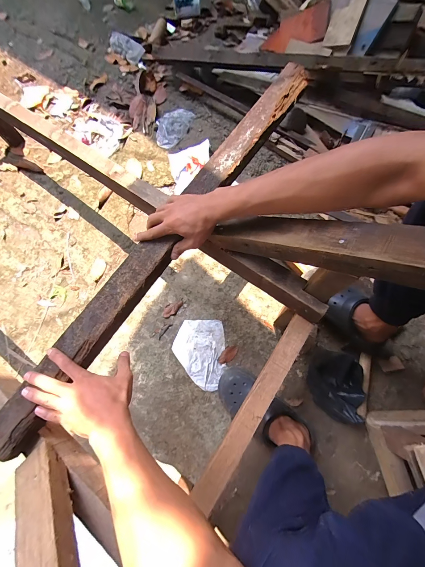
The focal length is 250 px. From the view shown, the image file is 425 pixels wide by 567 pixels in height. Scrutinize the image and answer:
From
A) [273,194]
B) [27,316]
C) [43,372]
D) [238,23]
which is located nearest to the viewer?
[273,194]

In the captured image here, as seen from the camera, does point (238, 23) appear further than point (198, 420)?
Yes

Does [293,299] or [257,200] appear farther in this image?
[293,299]

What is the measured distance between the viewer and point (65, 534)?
0.31m

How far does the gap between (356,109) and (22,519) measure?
1322mm

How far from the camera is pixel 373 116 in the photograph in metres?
0.89

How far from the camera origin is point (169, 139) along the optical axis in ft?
3.33

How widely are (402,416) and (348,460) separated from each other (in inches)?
6.85

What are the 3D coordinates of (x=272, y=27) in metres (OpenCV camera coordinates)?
(0.246, -1.050, 1.038)

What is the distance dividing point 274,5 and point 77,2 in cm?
98.4

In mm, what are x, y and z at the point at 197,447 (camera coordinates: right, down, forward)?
(-38, 433, 657)

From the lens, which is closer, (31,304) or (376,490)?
(376,490)

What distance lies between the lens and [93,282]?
0.83m

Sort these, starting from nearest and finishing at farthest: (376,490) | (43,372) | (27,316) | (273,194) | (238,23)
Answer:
(273,194)
(43,372)
(376,490)
(27,316)
(238,23)

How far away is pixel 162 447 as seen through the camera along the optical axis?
0.66 meters

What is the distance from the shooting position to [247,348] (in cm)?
73.6

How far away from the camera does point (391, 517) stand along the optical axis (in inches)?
10.79

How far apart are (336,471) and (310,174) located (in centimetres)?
71.5

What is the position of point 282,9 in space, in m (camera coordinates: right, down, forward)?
(0.273, -1.062, 0.978)

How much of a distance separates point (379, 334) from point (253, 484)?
0.50 metres

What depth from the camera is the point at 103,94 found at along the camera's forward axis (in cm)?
108.8

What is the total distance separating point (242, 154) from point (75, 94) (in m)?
1.05

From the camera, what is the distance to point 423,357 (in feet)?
2.32
